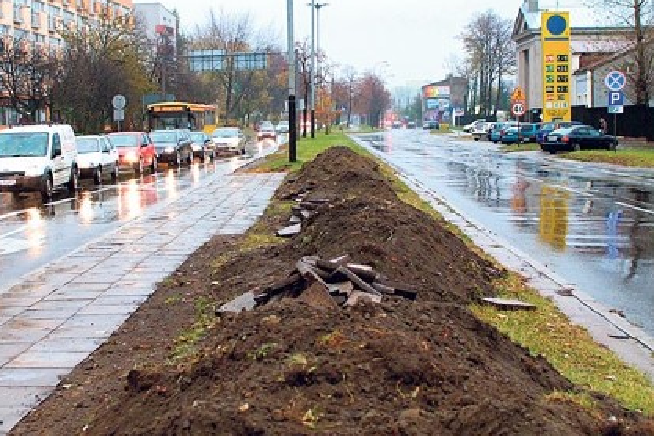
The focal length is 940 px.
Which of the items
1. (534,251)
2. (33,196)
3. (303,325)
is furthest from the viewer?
(33,196)

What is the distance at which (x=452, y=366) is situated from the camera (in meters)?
4.65

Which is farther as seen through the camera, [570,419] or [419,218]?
[419,218]

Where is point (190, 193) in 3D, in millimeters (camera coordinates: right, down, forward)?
(-3720, -662, 25573)

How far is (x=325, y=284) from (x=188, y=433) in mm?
2665

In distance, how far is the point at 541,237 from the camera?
15.7 m

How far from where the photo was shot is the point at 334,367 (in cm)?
445

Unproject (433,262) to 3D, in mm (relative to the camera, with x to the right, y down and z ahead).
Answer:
(1048, 439, 9349)

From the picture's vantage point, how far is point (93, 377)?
22.1 ft

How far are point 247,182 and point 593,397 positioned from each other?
80.1ft

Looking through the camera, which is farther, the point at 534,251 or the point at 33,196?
the point at 33,196

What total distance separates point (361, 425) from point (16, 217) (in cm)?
1763

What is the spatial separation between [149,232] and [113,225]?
1891 mm

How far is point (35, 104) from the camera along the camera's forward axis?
164 feet

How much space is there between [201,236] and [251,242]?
265cm

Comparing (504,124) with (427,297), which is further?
(504,124)

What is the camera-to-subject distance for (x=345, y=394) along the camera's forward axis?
4.24 m

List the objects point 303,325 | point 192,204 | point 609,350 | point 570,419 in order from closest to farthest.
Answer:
point 570,419, point 303,325, point 609,350, point 192,204

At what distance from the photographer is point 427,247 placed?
32.3ft

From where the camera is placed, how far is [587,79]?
77.8m

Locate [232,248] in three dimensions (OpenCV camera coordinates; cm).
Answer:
(-130, 42, 1301)

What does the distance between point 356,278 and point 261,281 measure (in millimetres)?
2290

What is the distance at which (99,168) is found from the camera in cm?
2964
